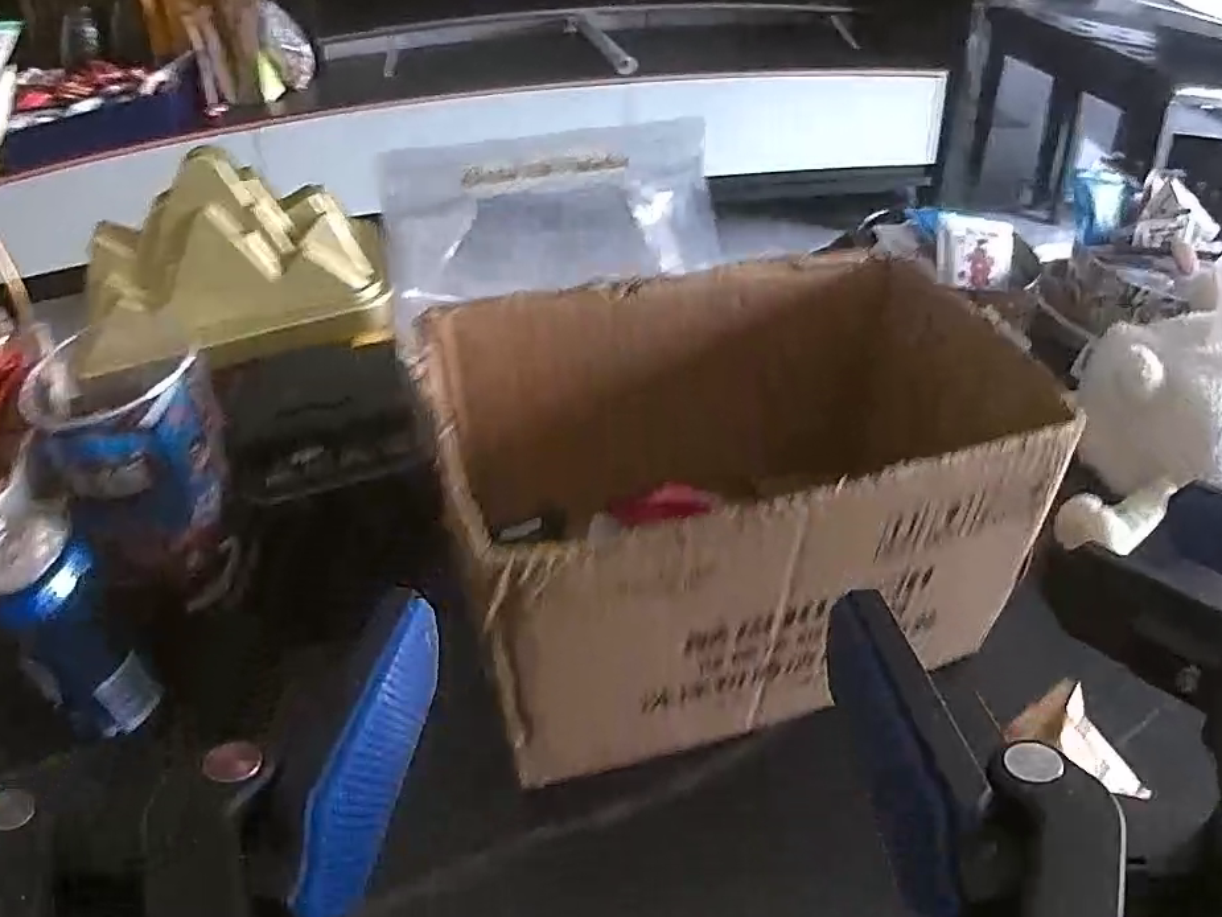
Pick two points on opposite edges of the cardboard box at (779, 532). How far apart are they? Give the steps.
True span ≈ 20.3 cm
Edges: (717, 271), (820, 706)
Apparent span = √((820 - 717)² + (706 - 271)²) = 447 px
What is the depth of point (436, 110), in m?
1.267
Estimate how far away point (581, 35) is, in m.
1.542
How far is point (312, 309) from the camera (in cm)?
43.8
